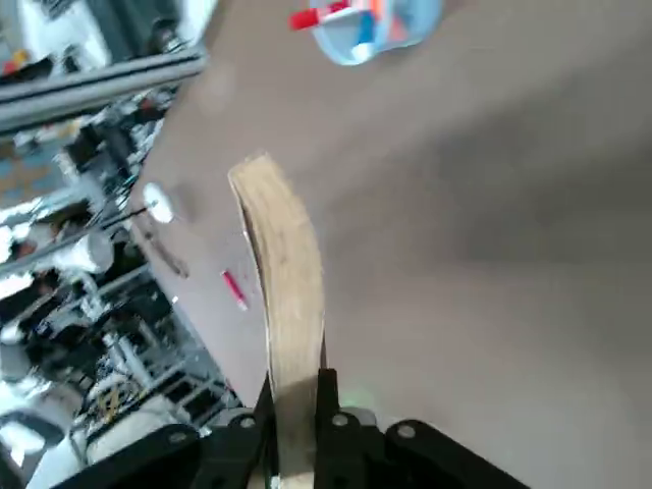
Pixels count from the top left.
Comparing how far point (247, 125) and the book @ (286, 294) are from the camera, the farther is point (247, 125).
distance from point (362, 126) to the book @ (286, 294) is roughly 462 mm
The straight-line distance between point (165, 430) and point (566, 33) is 416 mm.
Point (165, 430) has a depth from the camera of 106 mm.
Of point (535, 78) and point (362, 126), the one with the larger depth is point (362, 126).
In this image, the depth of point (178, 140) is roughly 973 mm.
